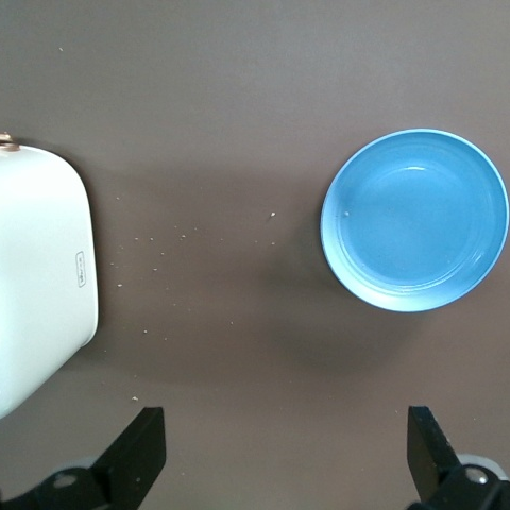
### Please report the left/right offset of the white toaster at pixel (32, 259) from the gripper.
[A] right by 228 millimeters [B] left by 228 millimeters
[B]

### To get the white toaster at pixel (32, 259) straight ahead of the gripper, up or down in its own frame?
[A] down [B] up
[B]

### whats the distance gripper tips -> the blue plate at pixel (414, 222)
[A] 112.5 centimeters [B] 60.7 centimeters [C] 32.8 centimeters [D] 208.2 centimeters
[C]

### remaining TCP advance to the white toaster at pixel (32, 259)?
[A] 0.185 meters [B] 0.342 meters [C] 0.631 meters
[A]

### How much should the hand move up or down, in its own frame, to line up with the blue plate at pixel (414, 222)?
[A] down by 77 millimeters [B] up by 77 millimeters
[B]

